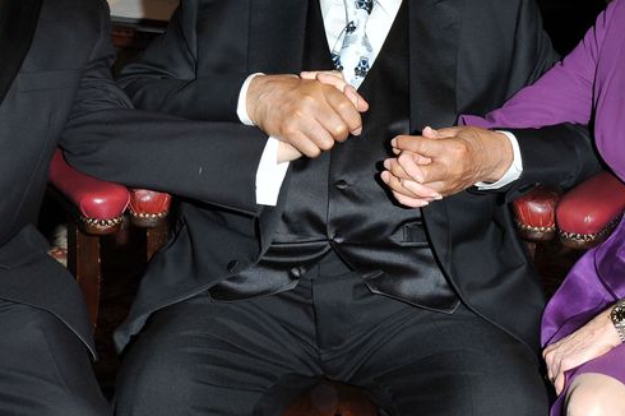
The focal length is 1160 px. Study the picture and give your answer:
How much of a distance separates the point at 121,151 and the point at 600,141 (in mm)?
819

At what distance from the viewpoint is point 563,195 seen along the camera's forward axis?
1938mm

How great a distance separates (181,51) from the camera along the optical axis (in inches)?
82.8

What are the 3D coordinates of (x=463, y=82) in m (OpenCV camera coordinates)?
(0.27, -0.22, 2.05)

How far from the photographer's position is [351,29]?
2.05 meters

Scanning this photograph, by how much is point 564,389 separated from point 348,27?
2.37 feet

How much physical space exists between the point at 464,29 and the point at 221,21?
434mm

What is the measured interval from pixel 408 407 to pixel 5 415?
0.61 metres

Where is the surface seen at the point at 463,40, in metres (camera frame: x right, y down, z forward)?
(0.27, -0.30, 2.05)

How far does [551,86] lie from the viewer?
80.8 inches

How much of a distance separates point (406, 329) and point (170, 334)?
385mm

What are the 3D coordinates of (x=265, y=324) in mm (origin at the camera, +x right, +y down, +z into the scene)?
(-78, 193, 1949)

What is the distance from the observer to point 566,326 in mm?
1896

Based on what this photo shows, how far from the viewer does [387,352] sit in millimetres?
1914

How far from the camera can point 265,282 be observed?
6.45ft

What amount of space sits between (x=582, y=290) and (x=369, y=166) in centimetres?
40

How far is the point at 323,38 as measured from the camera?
80.7 inches

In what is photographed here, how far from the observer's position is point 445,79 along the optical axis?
79.6 inches
